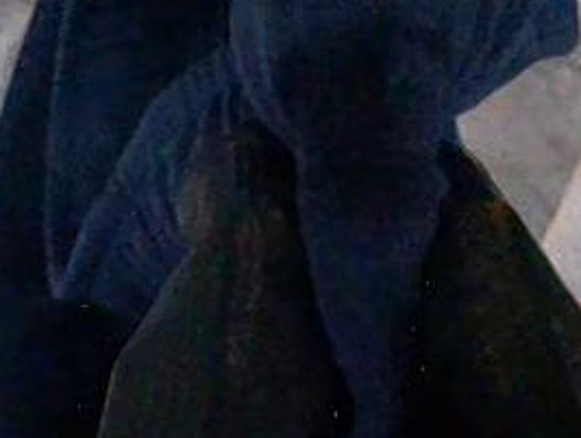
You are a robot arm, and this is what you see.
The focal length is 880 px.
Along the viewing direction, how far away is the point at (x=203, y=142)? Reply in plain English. The camera is 79 mm from the point at (x=203, y=142).
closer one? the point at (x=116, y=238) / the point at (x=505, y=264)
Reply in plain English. That would be the point at (x=505, y=264).
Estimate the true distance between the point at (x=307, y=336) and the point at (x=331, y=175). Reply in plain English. 13 mm or so.
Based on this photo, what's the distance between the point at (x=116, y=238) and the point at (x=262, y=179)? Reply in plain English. Somewhere around 45 mm.
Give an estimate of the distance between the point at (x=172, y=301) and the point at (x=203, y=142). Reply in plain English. The distance is about 19 mm.
